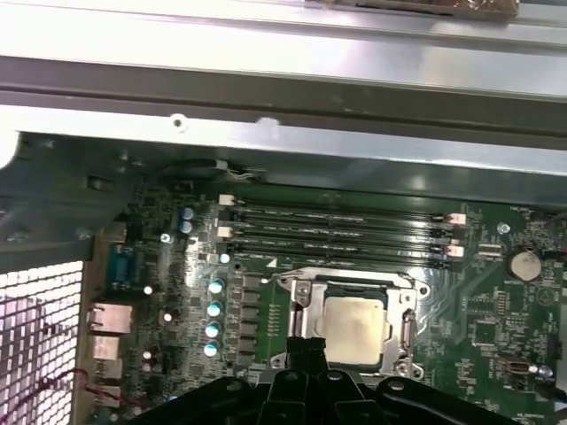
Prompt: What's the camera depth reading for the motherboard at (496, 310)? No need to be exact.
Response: Approximately 9 inches

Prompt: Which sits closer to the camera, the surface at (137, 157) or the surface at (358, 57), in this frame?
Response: The surface at (137, 157)

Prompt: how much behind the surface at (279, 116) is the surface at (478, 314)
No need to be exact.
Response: Approximately 6 inches

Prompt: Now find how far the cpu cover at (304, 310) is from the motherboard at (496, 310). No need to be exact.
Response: Approximately 5 inches

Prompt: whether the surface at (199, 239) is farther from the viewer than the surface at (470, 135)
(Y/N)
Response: Y

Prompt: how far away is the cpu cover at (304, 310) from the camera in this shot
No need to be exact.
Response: Approximately 9 inches

